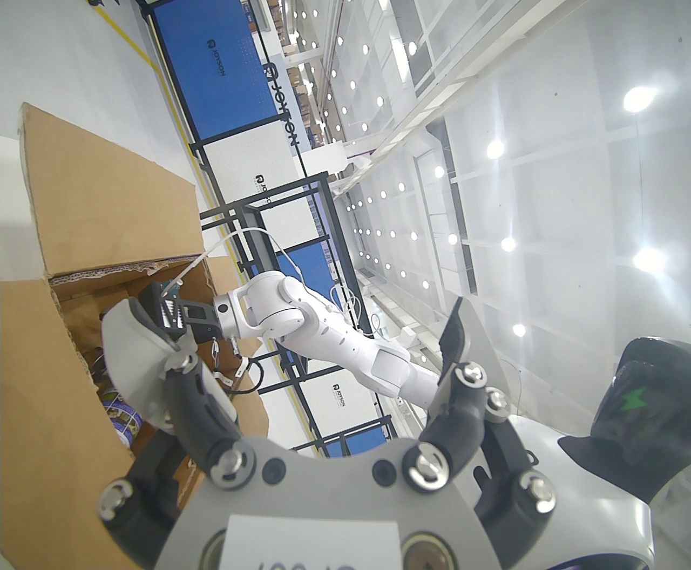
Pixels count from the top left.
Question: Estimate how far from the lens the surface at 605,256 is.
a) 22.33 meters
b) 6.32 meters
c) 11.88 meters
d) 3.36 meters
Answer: d)

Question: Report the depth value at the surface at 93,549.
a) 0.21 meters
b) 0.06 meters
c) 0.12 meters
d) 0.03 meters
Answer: c)

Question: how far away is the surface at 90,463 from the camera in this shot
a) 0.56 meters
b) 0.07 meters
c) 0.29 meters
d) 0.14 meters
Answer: d)

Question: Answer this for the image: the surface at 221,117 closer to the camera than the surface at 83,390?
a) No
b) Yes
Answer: a)

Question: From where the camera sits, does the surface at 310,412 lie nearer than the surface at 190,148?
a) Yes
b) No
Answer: b)

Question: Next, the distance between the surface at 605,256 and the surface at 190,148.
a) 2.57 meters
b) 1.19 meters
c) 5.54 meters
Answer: c)

